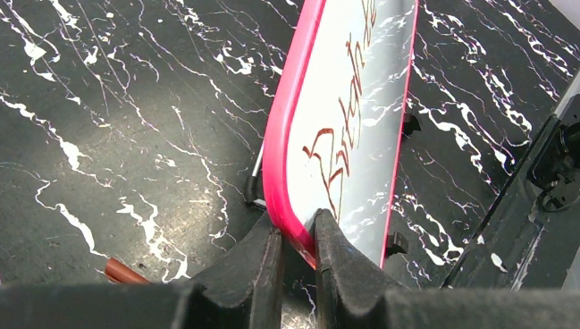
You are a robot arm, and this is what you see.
**Question:** is the spot at column 114, row 206 nearer to camera compared to the spot at column 539, row 229
**Answer:** Yes

**Question:** From where this photo was taken, how far away is the spot at column 311, row 44 in cm? Leave out the unit.
**Answer:** 11

**Question:** What's the camera's distance to the spot at column 155, row 17 in cm? Leave out the unit.
**Answer:** 41

